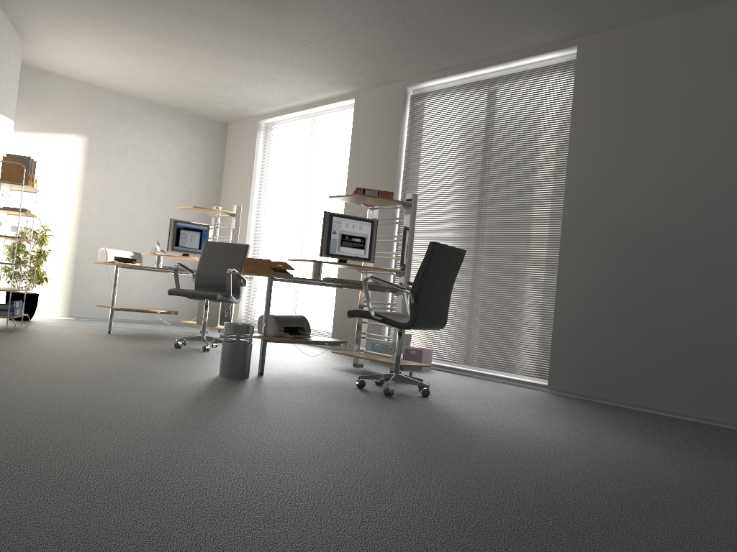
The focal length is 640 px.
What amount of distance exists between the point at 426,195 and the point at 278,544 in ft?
17.2

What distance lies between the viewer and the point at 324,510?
1895 millimetres

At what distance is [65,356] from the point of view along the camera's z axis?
4611 mm

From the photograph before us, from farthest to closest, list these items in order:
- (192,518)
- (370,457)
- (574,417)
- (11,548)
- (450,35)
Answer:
1. (450,35)
2. (574,417)
3. (370,457)
4. (192,518)
5. (11,548)

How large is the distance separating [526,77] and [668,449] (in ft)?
12.1

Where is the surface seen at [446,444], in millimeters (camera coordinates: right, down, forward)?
(360, 778, 2944)

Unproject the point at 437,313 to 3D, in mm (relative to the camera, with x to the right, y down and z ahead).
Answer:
(479, 258, 4444)

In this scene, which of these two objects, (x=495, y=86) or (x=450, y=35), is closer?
(x=450, y=35)

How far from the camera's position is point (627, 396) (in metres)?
4.82

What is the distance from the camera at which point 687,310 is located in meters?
4.56

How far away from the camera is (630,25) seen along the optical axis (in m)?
5.07

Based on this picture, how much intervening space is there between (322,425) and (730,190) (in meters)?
3.32

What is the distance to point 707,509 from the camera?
2300 mm

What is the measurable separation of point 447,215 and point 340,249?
151 cm

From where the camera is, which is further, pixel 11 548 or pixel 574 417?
pixel 574 417

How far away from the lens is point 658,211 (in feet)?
15.7

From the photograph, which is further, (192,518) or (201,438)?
(201,438)

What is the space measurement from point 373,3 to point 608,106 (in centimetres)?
206

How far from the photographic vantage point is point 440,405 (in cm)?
407

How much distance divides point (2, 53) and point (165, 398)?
462 cm

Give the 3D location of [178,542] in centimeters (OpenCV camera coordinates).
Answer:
(-47, 65, 157)

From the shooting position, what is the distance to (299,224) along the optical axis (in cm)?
808

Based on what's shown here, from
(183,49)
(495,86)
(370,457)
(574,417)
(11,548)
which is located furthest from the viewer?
(183,49)
